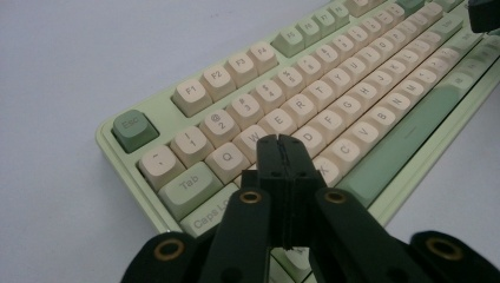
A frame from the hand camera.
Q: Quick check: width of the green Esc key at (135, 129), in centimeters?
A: 1.8 cm
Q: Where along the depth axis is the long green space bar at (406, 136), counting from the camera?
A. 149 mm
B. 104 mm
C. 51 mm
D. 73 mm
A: A.
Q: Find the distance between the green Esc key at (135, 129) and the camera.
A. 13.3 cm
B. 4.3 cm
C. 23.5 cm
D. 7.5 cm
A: A.
